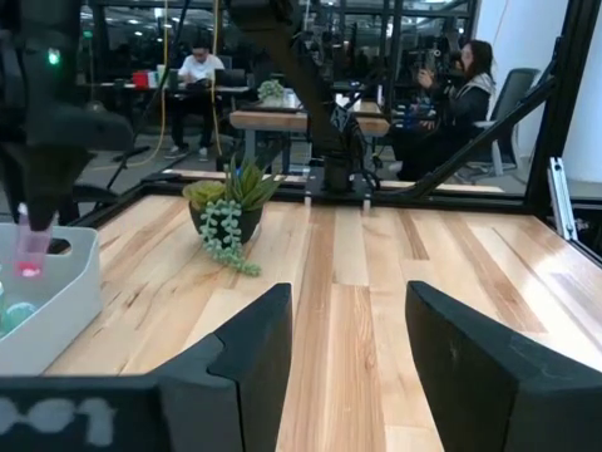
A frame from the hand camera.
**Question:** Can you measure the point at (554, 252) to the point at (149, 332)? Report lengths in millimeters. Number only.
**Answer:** 551

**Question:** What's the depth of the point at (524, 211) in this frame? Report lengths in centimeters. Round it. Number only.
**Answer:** 72

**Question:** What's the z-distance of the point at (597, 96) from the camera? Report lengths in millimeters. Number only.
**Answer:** 3296

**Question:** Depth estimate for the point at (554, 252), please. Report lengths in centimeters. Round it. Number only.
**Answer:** 58

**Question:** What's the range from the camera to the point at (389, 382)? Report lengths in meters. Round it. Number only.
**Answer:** 0.33

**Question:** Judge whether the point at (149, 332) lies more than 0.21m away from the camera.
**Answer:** yes

